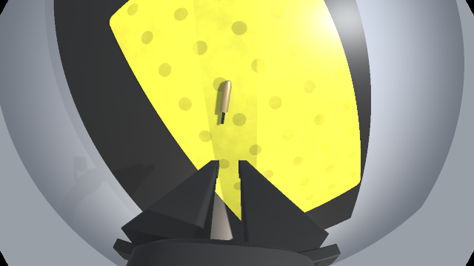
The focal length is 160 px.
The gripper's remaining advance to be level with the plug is 10.2 cm.
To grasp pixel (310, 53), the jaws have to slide right.
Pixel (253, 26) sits 16.6 cm from the gripper's fingertips.
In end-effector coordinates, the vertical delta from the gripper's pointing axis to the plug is 2.8 cm up.
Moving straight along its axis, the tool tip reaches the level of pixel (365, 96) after 12.0 cm.
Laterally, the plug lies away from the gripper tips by 0.8 cm to the left.
